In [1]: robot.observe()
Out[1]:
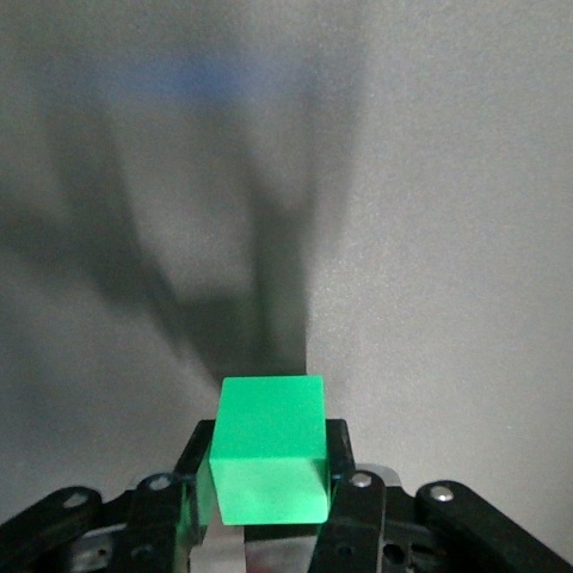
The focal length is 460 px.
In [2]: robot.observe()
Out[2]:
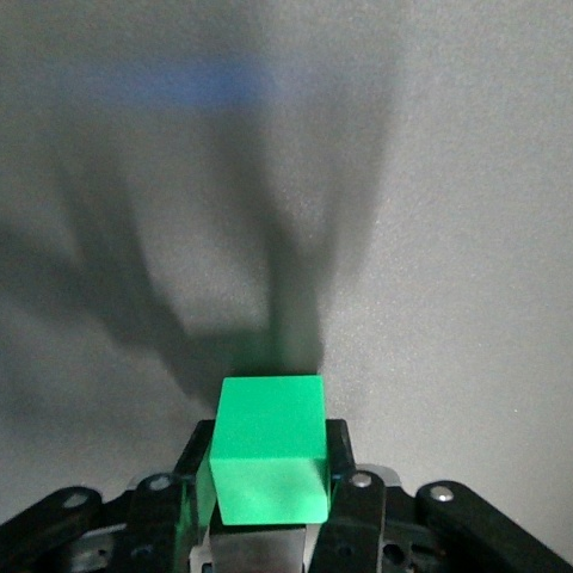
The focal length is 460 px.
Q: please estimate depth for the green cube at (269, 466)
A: 13.1 cm
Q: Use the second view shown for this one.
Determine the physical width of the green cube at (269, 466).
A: 3.4 cm
